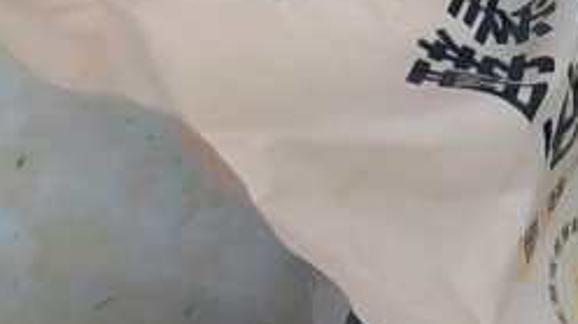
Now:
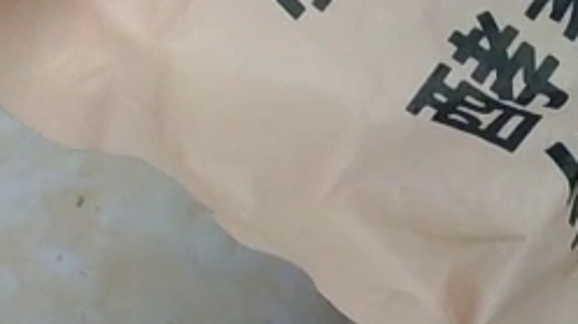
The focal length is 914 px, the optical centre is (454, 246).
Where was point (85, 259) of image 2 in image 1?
[22, 224]
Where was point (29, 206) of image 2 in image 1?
out of view
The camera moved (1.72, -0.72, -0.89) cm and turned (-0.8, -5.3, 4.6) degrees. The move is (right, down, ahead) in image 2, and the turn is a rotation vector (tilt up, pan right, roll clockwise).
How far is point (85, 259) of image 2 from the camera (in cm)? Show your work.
In image 1: (22, 224)
Lens distortion: small
Without the rotation = (22, 224) rotated by (0.8, 5.3, -4.6) degrees = (120, 242)
Parallax in x = 120 − 85 = 35 px
Pixels from centre = 120 − 454 = -334 px
Depth = (focal length × move right − pixels from centre × move ahead) ÷ parallax = (914 × 1.72 − (-334) × (-0.89)) ÷ 35 = (1572.08 − 297.26) ÷ 35 = 1274.82 ÷ 35 = 36.4 cm
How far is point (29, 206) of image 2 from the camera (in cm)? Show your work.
In image 1: out of view, so can't triangulate
Estimated depth ≈ 37.6 cm
